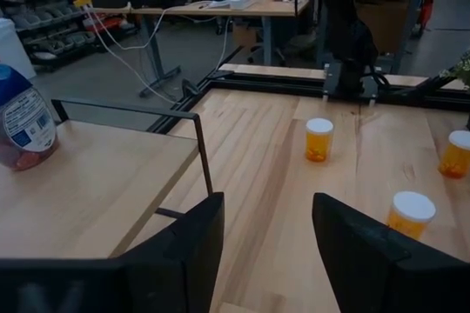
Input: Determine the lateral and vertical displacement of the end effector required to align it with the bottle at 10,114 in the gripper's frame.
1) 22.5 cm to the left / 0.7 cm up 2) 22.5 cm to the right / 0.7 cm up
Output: 1
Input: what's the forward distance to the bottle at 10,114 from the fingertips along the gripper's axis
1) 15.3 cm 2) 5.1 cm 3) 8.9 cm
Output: 1
